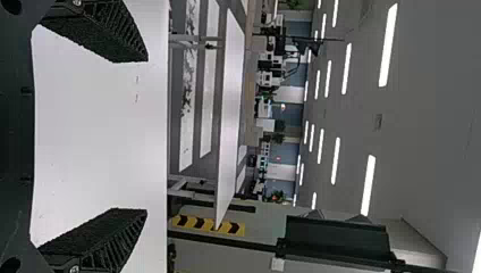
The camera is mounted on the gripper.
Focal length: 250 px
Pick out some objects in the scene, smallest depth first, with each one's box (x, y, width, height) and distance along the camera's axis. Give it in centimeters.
- white table: [31, 0, 138, 273]; 40.7 cm
- white table: [216, 10, 29, 218]; 142.5 cm
- yellow black striped barrier: [172, 215, 73, 22]; 259.8 cm
- ceiling light: [379, 3, 19, 85]; 388.5 cm
- ceiling light: [361, 155, 16, 61]; 416.1 cm
- ceiling light: [341, 43, 11, 51]; 636.2 cm
- ceiling light: [331, 138, 9, 47]; 659.9 cm
- green plant: [271, 133, 14, 11]; 1251.3 cm

